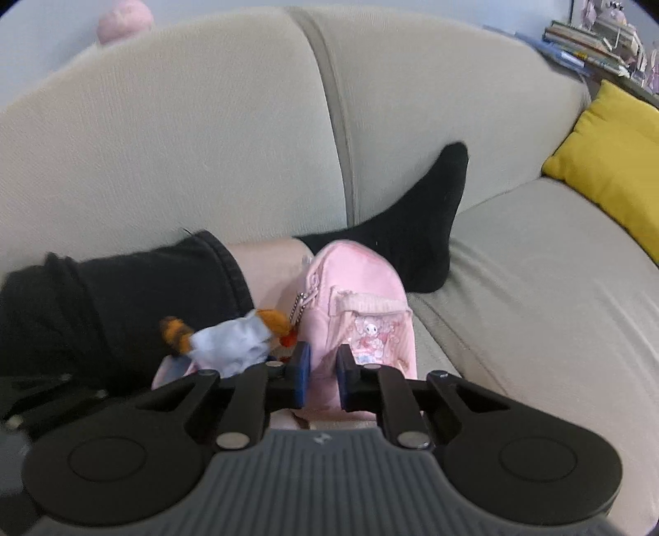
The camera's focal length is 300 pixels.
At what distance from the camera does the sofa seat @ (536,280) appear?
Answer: 11.0 in
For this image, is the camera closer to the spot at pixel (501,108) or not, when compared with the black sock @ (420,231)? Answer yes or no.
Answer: no
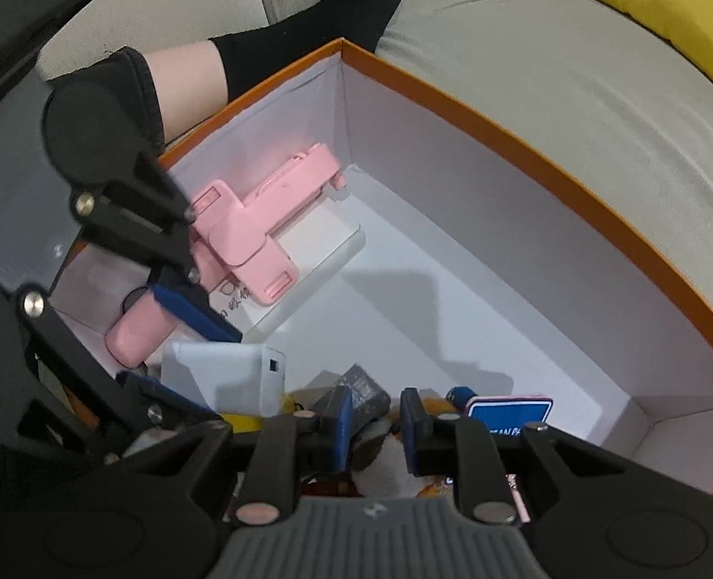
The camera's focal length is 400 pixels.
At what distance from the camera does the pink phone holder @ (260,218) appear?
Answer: 8.9 in
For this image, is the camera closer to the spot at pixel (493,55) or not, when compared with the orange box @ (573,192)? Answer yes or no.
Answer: no
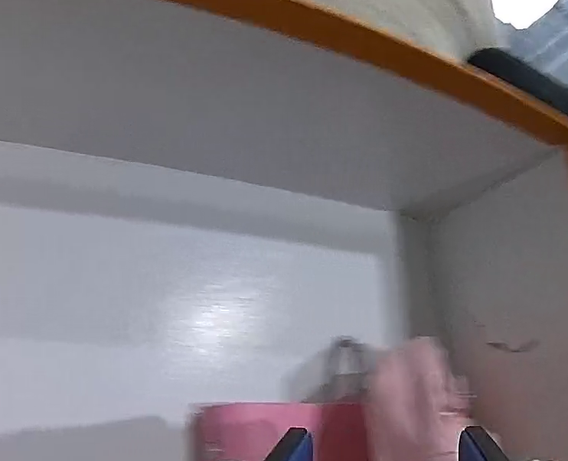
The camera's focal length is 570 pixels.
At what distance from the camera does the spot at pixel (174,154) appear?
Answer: 9.0 in
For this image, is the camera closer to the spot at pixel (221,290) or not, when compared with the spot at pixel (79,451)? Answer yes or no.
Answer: no
